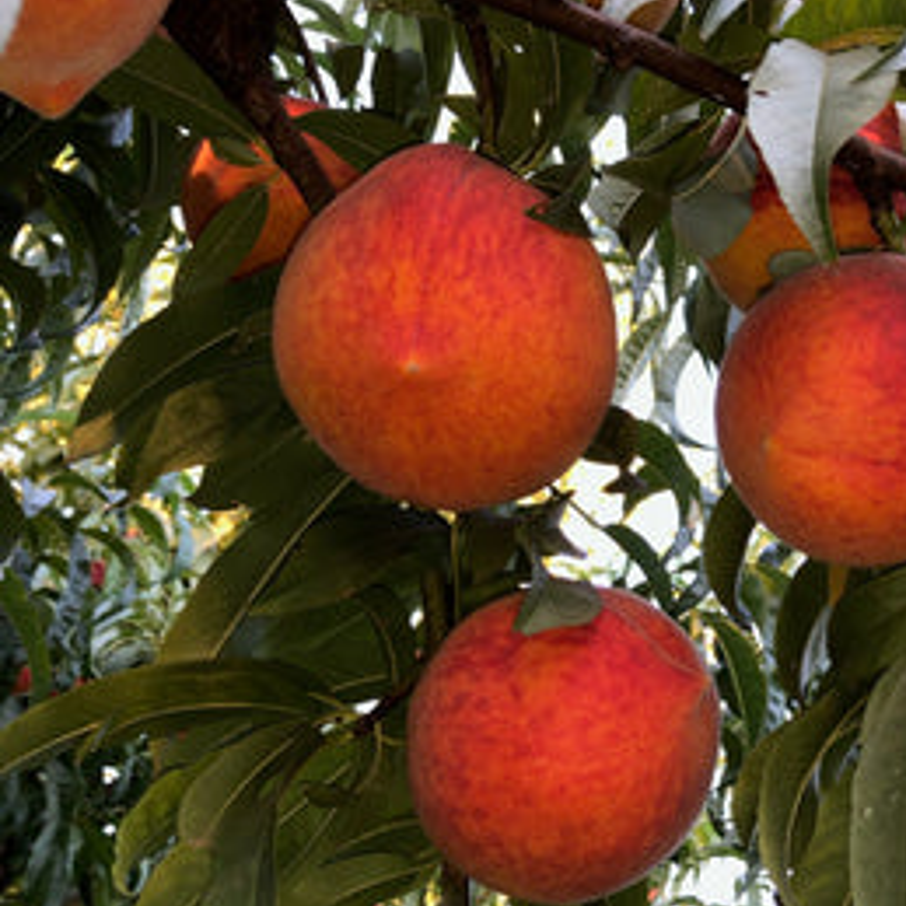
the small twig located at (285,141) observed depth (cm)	66.8
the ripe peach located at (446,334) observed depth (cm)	62.7
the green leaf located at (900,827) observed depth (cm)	62.4
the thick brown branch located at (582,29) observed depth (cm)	61.6
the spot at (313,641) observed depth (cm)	75.7
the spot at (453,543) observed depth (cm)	72.7
